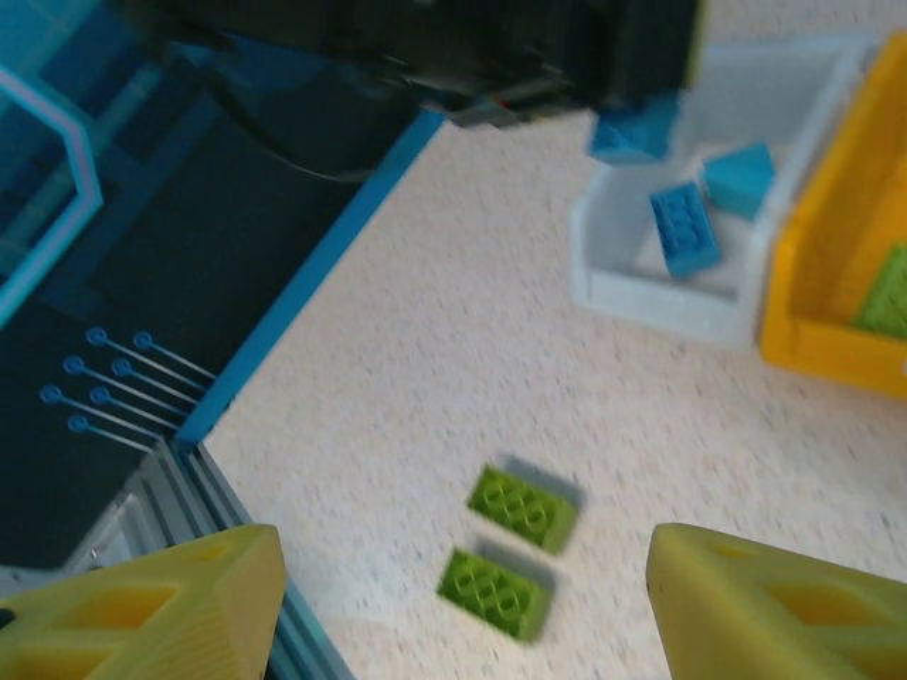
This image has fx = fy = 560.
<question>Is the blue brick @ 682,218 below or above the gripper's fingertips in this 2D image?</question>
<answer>above</answer>
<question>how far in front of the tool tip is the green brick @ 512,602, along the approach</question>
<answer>roughly 5.8 inches</answer>
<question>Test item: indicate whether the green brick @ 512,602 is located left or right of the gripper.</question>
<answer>right</answer>
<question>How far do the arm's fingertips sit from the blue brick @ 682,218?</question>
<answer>roughly 13.2 inches</answer>
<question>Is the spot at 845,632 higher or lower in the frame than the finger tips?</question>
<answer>lower</answer>
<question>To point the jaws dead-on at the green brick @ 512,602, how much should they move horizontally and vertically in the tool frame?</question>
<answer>right by 1.2 inches, then down by 7.8 inches</answer>
